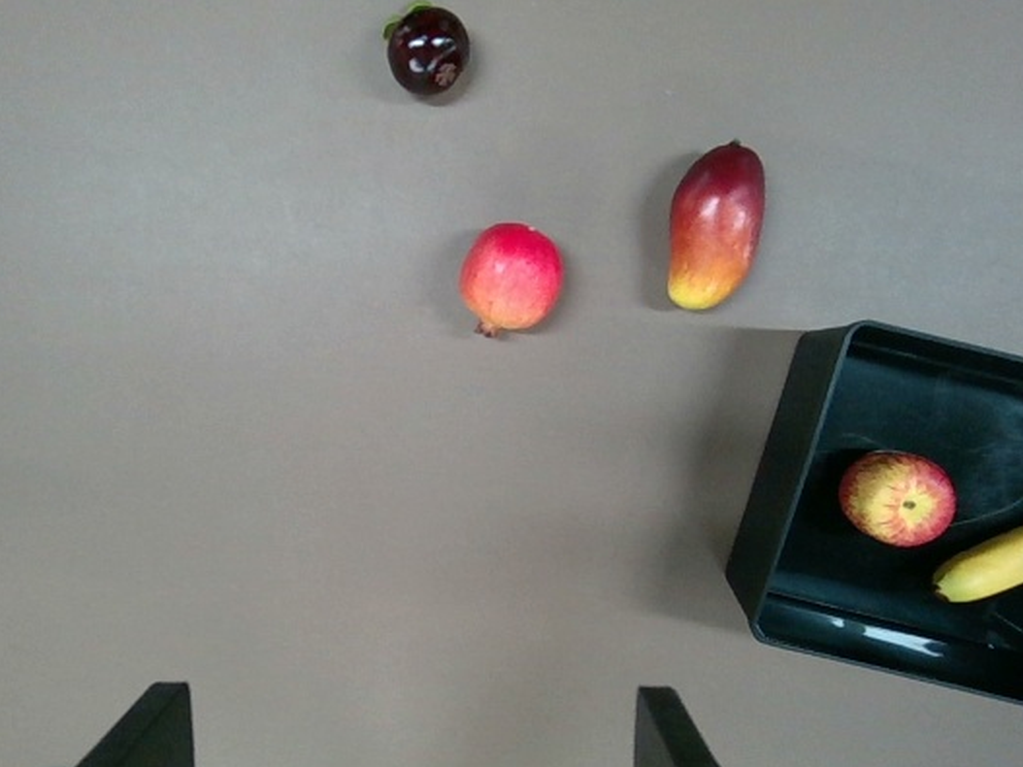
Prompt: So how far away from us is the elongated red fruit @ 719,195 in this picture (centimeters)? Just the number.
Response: 54.0

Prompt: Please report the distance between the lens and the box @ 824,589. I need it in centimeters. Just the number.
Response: 64.8

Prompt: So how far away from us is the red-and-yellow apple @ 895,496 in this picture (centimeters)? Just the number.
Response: 56.3

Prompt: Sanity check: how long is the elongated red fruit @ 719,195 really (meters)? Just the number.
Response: 0.115

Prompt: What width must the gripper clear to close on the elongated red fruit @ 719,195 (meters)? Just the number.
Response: 0.064

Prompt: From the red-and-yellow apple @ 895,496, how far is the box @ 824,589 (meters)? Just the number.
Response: 0.122

